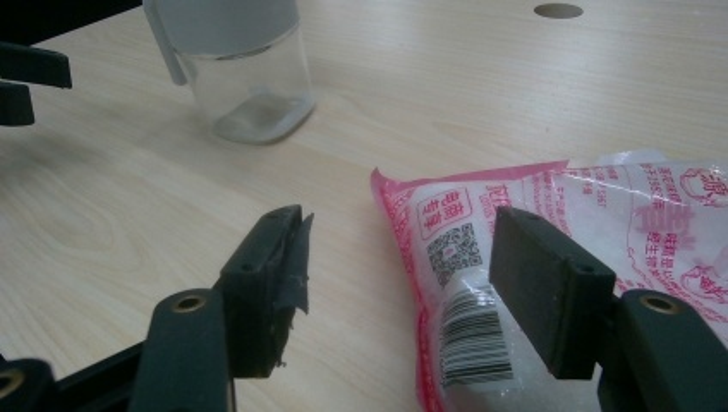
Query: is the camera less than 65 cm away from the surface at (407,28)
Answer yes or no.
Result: yes
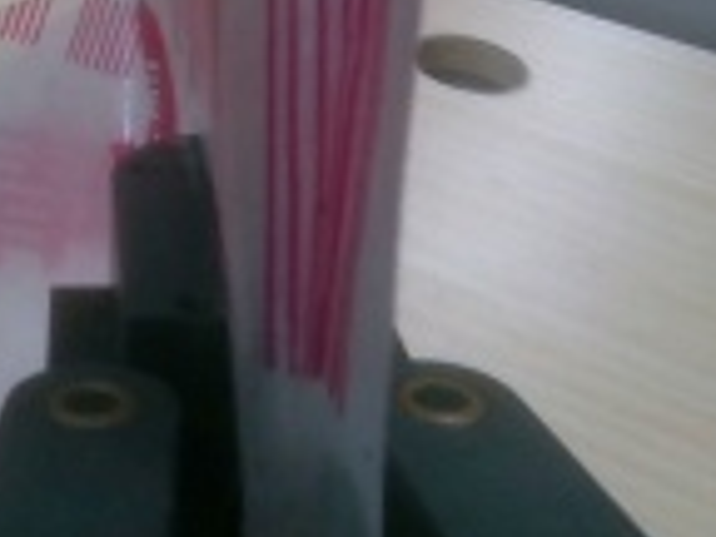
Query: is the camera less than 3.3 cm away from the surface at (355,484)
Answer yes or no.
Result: no
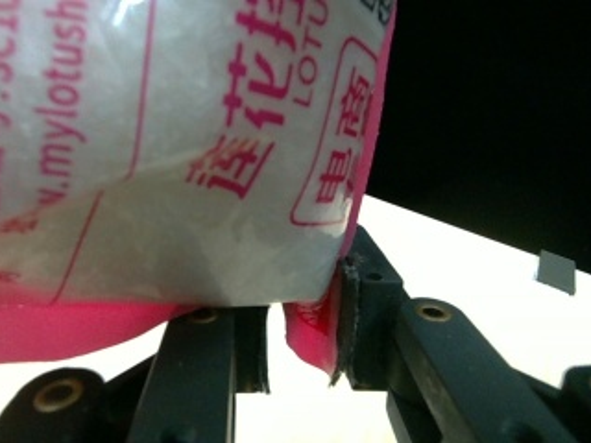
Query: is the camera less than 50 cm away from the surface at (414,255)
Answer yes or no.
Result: yes
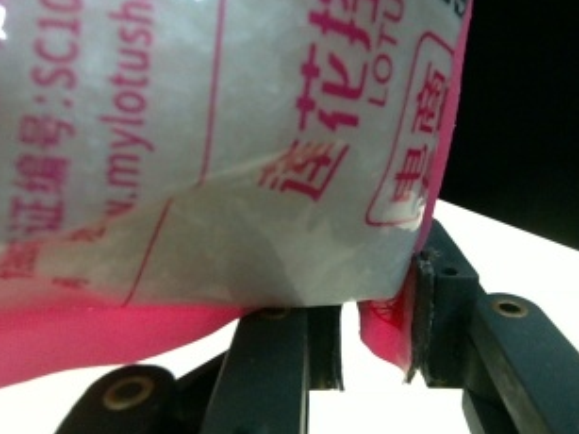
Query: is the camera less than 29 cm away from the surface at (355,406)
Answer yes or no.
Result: yes
